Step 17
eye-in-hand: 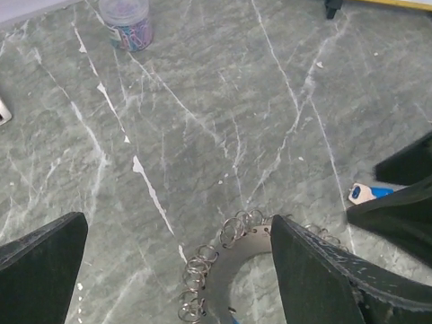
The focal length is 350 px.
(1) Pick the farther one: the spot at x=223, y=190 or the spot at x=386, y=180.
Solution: The spot at x=223, y=190
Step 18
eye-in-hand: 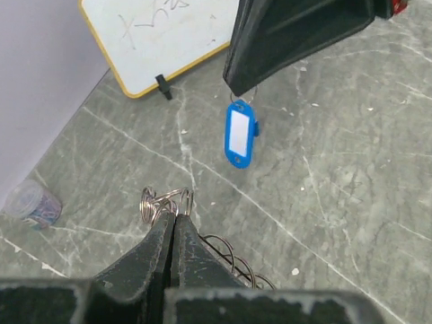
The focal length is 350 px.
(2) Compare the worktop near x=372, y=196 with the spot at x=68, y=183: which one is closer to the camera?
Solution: The worktop near x=372, y=196
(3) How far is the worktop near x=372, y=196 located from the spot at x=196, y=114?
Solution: Roughly 27.6 centimetres
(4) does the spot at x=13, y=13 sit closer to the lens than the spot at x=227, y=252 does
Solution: No
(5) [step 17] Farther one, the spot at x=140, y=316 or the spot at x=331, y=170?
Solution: The spot at x=331, y=170
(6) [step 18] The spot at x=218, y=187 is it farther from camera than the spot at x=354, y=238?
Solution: Yes
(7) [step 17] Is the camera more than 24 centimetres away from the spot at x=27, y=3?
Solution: Yes
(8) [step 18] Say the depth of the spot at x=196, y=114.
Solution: Roughly 54.3 centimetres
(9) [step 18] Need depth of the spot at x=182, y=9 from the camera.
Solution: Roughly 59.0 centimetres
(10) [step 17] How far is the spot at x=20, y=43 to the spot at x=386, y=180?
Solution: Roughly 46.7 centimetres
